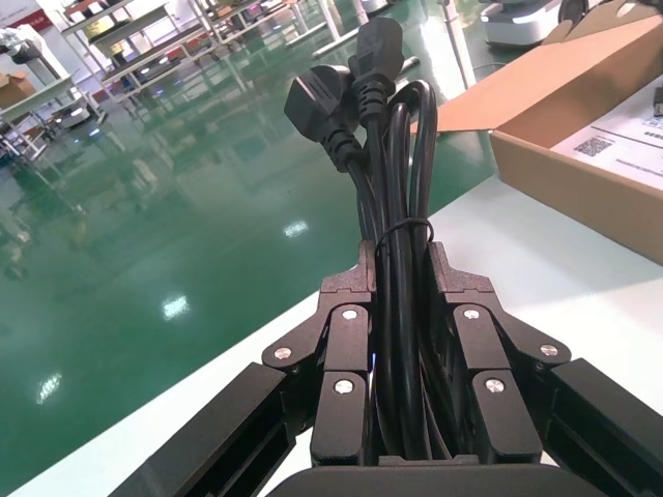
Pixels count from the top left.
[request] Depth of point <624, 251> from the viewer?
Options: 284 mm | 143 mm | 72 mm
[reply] 284 mm
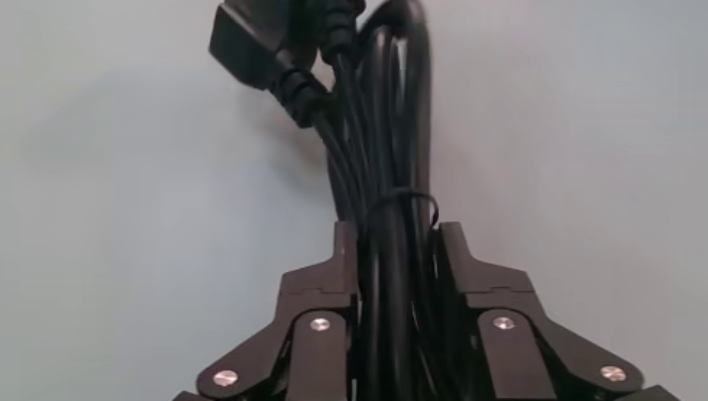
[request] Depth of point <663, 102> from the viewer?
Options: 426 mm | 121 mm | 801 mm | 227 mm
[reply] 227 mm
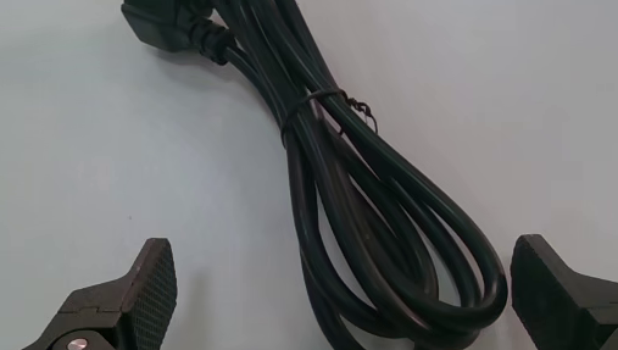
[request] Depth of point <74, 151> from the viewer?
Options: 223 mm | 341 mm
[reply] 223 mm
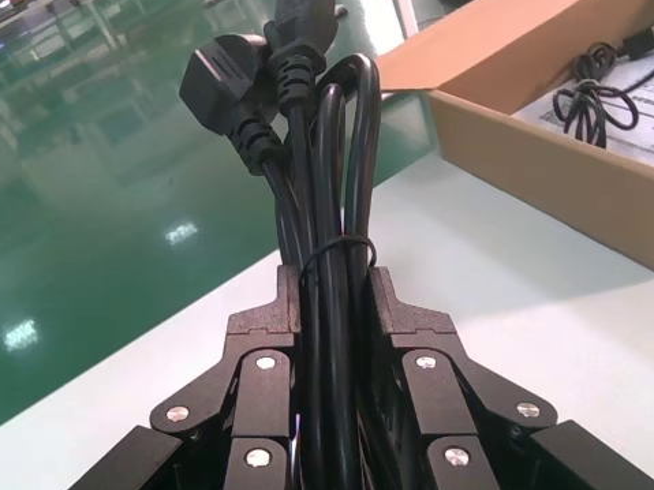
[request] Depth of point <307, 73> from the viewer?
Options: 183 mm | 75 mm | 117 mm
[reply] 183 mm
